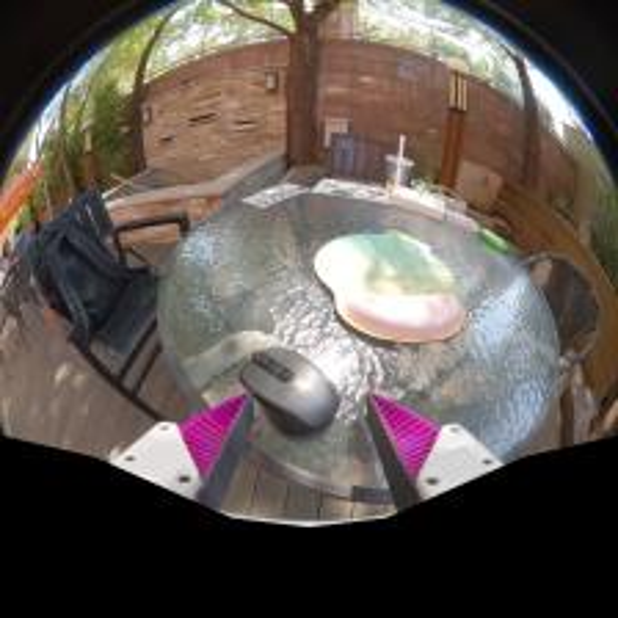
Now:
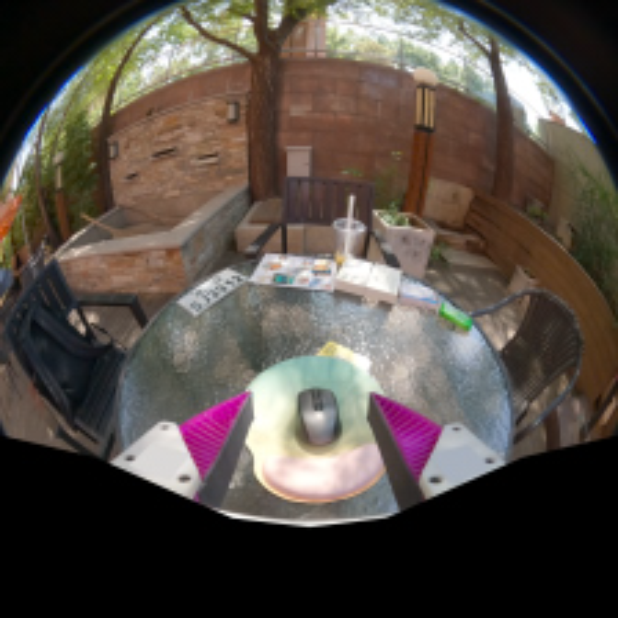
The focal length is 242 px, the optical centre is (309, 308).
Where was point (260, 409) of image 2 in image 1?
[337, 261]
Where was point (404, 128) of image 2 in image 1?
[438, 111]
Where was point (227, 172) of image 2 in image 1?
[265, 138]
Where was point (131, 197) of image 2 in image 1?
[164, 159]
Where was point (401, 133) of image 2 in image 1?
[435, 115]
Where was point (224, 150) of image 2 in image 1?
[263, 117]
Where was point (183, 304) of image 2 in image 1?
[246, 201]
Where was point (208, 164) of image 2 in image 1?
[245, 129]
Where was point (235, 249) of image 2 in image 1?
hidden
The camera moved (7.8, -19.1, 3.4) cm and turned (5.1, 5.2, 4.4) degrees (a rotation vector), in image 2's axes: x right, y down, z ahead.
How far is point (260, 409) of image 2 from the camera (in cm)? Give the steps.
Match in image 1: (337, 261)
Lens distortion: too large to triangulate
Depth by eye: about 33.3 cm
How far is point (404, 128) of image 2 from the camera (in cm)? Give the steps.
Match in image 1: (438, 111)
Lens distortion: too large to triangulate
Depth by eye: about 242.7 cm
